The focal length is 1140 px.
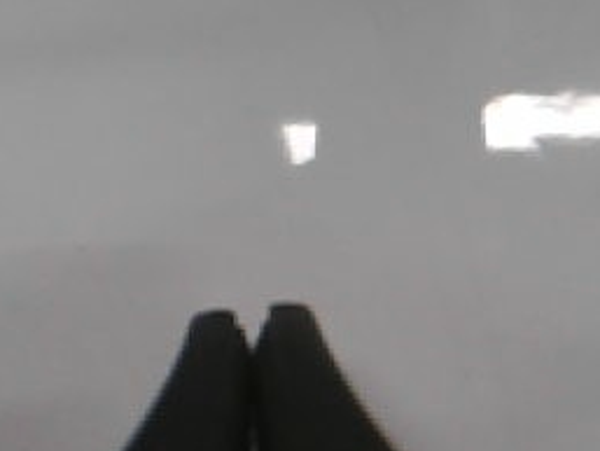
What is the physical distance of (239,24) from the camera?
159 millimetres

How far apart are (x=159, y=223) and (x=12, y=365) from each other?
0.031 m

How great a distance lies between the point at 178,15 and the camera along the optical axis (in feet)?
0.523

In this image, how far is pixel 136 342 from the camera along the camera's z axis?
0.551ft

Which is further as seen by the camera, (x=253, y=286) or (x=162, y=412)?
(x=253, y=286)

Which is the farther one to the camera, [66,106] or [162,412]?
[66,106]

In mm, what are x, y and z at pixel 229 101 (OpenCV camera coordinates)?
(-10, -17, 161)

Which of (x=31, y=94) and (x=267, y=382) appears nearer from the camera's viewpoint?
(x=267, y=382)

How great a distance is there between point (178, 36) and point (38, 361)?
5.2 cm

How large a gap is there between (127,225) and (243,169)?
0.062 ft

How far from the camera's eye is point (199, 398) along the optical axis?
0.312ft

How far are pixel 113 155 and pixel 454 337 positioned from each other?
2.15 inches

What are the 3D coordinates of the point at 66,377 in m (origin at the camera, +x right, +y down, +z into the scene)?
(-0.034, 0.022, 0.170)

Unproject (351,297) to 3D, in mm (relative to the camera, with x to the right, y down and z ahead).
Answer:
(7, 10, 165)

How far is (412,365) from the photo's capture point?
166 millimetres

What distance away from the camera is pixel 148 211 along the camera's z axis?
165 millimetres

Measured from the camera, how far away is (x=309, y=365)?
10.1cm

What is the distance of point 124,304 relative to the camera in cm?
16.7

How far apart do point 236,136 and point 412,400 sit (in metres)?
0.045

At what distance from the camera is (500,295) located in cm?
16.3

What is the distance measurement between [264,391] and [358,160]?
0.226 feet
